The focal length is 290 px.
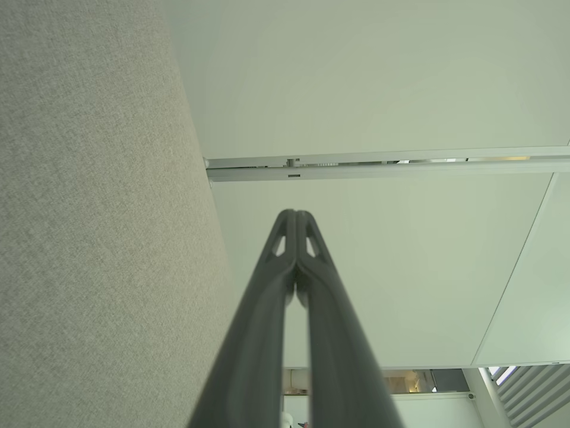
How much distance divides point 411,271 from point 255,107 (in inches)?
29.77

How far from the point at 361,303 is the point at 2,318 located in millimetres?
1099

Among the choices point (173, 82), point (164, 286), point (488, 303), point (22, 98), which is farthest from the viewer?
point (488, 303)

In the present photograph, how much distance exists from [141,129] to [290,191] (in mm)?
616

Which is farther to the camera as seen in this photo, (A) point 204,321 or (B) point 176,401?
(A) point 204,321

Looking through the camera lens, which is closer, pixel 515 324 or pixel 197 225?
pixel 197 225

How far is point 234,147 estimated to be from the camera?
0.80 metres

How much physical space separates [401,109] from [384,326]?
0.87 m

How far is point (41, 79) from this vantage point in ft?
0.53

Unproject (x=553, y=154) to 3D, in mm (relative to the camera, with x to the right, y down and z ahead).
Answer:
(745, -165, 769)

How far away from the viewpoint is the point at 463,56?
641mm

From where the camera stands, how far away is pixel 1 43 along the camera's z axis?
139 mm

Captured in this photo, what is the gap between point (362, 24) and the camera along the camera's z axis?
609mm

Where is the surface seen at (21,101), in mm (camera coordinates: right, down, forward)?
(-145, -62, 152)

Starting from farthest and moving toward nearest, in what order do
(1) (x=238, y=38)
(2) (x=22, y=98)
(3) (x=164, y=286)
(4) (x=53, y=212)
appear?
1. (1) (x=238, y=38)
2. (3) (x=164, y=286)
3. (4) (x=53, y=212)
4. (2) (x=22, y=98)

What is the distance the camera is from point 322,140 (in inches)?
30.24

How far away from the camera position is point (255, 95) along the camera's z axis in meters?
0.71

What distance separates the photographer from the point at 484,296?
1.07 meters

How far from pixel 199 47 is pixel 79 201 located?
0.60 meters

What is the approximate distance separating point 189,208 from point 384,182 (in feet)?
2.04

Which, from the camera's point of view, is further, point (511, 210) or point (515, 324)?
point (515, 324)

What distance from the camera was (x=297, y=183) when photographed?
2.776ft

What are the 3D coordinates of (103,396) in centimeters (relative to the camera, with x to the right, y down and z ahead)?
(-13.6, 13.8, 21.6)
